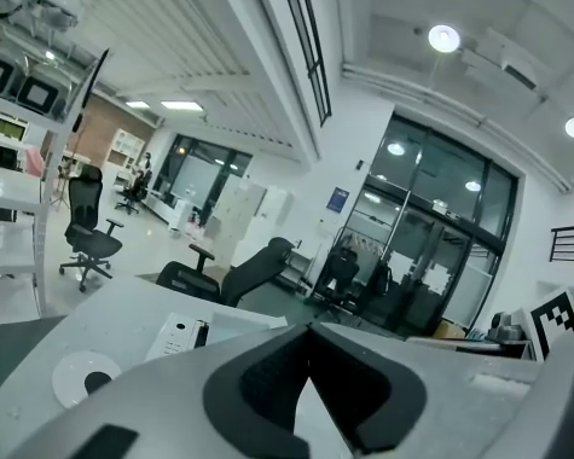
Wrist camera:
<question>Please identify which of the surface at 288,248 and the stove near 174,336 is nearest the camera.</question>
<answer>stove near 174,336</answer>
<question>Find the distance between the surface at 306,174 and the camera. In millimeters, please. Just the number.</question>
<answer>3595</answer>
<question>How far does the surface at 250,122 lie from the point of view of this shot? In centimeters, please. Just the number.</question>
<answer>338.9</answer>
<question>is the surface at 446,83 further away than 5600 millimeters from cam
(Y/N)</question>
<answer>N</answer>
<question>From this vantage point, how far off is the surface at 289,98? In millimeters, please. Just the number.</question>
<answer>1939</answer>
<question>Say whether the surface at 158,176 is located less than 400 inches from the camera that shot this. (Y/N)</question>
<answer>Y</answer>
